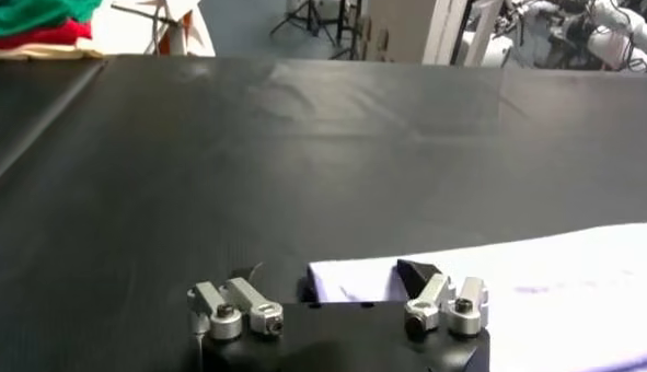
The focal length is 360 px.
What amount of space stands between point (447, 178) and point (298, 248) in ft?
0.524

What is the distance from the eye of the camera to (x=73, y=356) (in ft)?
0.588

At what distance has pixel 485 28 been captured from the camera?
143.7 cm

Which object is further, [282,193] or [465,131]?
[465,131]

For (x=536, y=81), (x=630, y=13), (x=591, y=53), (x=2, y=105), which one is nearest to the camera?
(x=2, y=105)

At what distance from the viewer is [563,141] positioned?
403 mm

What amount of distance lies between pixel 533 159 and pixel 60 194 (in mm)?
427

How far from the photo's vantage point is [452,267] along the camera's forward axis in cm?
25.8

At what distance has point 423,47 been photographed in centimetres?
126.6

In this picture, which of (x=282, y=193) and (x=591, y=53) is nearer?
(x=282, y=193)

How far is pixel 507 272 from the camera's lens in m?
0.258

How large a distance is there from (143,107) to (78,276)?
0.213 m

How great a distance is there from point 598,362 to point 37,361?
0.279m

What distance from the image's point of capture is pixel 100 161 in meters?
0.298

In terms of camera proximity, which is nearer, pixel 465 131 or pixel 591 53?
pixel 465 131

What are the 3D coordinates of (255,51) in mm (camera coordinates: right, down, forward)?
(-521, -1025, 2732)

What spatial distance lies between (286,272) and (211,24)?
3414mm

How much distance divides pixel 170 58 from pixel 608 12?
1.738 m

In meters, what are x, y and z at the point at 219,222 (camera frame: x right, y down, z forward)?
(-0.076, 0.027, 0.260)

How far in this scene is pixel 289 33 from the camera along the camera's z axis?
3137 mm

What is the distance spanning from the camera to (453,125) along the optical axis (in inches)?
16.02

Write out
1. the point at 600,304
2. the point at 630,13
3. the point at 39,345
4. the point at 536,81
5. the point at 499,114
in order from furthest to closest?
the point at 630,13
the point at 536,81
the point at 499,114
the point at 600,304
the point at 39,345

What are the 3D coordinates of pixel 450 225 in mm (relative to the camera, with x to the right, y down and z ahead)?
(98, 31, 280)
